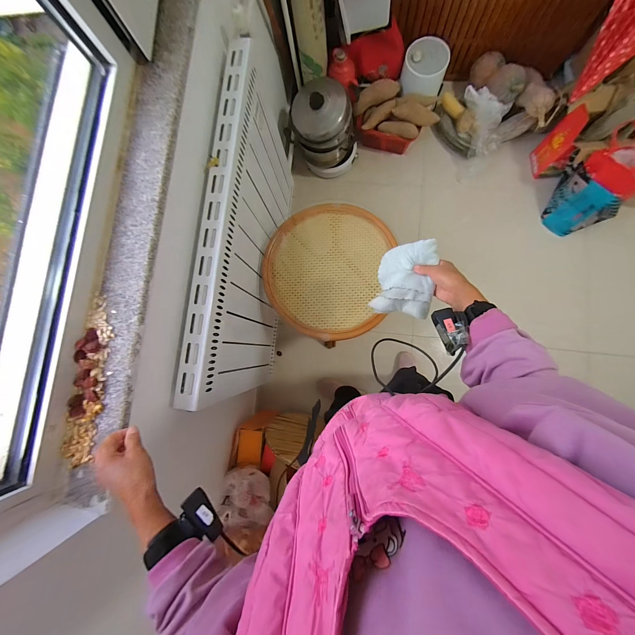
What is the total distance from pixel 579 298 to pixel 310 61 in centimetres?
165.8

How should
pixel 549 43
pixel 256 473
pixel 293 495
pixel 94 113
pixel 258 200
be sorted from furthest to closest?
pixel 549 43
pixel 256 473
pixel 258 200
pixel 94 113
pixel 293 495

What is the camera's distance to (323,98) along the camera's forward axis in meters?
1.114

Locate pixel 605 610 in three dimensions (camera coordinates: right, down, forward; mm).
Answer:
(112, 114, 106)

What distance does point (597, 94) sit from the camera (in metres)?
1.109

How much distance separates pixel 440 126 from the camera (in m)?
1.380

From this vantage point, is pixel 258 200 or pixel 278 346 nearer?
pixel 258 200

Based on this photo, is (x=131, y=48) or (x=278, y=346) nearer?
(x=131, y=48)

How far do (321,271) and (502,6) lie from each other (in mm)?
1422

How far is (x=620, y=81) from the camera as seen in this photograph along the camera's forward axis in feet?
3.627

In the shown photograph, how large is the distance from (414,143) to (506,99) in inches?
16.29

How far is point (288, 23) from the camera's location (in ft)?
3.508

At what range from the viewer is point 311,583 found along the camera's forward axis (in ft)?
0.593

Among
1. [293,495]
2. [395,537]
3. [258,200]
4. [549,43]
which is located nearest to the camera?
[395,537]

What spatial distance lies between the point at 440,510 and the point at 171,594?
35.9cm

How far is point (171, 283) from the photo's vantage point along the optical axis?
25.03 inches

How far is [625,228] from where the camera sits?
1.448 metres

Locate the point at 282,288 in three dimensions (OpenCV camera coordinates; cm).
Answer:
(-12.0, -9.8, 92.5)

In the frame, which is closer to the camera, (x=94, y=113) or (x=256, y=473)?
(x=94, y=113)

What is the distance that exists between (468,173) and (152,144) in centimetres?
137.0

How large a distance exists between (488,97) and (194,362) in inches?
65.17

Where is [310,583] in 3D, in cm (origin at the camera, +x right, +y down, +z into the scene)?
(-0.5, 17.6, 18.1)

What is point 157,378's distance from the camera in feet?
2.033
